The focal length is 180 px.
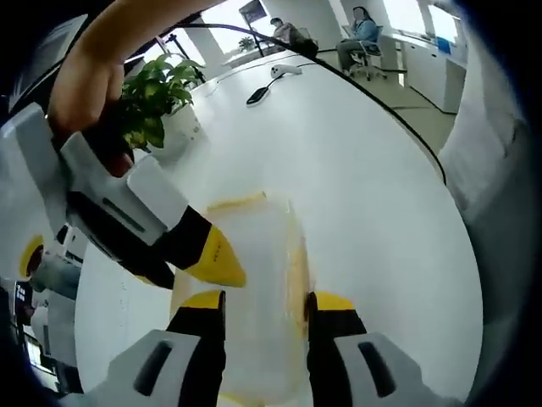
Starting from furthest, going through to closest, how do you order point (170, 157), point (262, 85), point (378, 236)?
point (262, 85) > point (170, 157) > point (378, 236)

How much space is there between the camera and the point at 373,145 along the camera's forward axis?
239 mm

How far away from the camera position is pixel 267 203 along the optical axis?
253 millimetres

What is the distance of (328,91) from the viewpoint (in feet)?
1.242

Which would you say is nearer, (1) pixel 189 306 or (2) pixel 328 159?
(1) pixel 189 306

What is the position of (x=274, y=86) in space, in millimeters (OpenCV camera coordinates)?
(22, -430, 515)

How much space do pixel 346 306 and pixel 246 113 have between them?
50.1 cm

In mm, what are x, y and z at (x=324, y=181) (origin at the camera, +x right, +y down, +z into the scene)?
(78, -39, 237)

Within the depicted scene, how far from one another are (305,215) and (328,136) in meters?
0.162

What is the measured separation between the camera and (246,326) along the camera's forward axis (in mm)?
171

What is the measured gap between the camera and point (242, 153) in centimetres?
34.2

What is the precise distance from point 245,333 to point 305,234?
0.137m

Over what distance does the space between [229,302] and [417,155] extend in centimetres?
34.4

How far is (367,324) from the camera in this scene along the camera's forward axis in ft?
0.426

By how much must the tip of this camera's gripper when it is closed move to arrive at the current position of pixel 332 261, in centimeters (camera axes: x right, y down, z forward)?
(7.1, 0.5, 5.5)

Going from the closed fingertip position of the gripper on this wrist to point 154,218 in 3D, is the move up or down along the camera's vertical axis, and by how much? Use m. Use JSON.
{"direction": "up", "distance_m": 0.047}

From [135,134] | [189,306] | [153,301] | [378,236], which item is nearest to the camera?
[189,306]

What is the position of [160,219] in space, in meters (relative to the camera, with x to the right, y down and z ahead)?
(-0.043, 0.004, 0.063)

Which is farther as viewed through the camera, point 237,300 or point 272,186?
point 272,186

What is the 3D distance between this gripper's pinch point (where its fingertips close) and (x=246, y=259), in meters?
0.099

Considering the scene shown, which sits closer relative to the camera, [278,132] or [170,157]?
[278,132]

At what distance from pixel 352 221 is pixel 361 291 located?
8.1cm

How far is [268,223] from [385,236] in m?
0.148

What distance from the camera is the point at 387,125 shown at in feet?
0.823

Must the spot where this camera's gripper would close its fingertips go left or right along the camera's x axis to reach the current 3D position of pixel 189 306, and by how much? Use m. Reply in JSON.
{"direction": "left", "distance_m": 0.038}

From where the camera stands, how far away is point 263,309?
0.176m

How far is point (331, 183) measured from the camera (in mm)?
231
